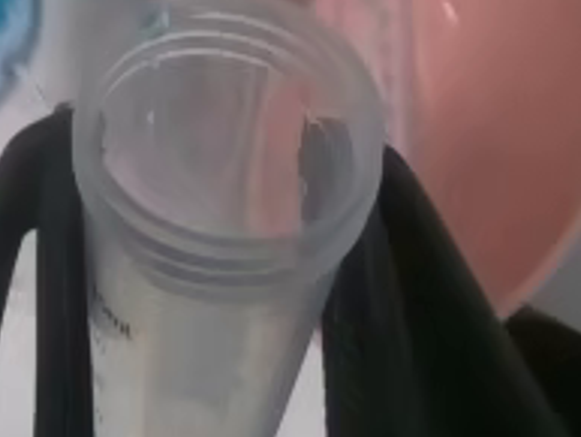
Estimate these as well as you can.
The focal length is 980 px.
line length the point at (495, 19) to the pink bowl at (498, 64) (meters)	0.016
distance from the point at (519, 390) to the point at (221, 37) (meters)	0.052
estimated depth of the pink bowl at (498, 64) (meters)	0.355
the point at (495, 19) distance from viewpoint (meters)	0.347
the point at (212, 37) or the point at (480, 173) in front	point at (212, 37)
extra camera distance the point at (266, 22) compared to the point at (519, 390) (meters)	0.025
